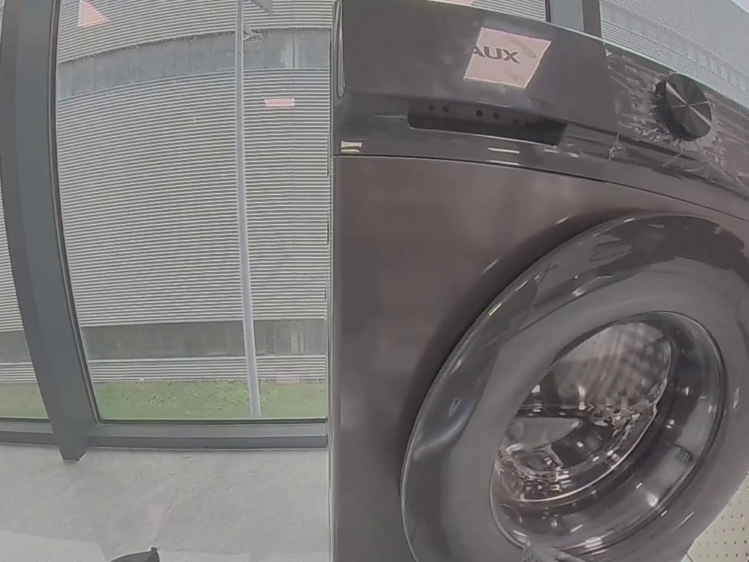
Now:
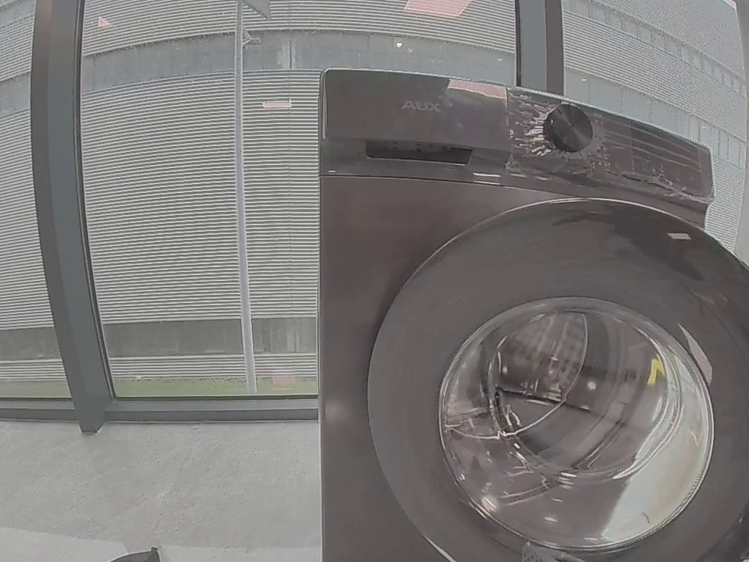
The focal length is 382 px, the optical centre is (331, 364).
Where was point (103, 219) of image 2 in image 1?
[82, 225]
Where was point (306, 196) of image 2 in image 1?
[312, 200]
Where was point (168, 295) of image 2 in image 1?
[155, 309]
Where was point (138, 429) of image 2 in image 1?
[125, 458]
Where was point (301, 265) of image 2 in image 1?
[307, 276]
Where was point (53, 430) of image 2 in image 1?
[33, 456]
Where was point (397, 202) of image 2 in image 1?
[450, 201]
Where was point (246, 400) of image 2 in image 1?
[244, 425]
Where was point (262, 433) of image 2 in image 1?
[262, 465]
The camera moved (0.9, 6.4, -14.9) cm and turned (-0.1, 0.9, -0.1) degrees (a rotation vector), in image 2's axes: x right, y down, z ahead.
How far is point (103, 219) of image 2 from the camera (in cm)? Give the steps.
Same point in image 1: (82, 225)
Lens distortion: too large to triangulate
Depth ~ 107.0 cm
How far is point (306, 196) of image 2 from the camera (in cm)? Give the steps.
Same point in image 1: (312, 200)
Lens distortion: too large to triangulate
Depth ~ 109.1 cm
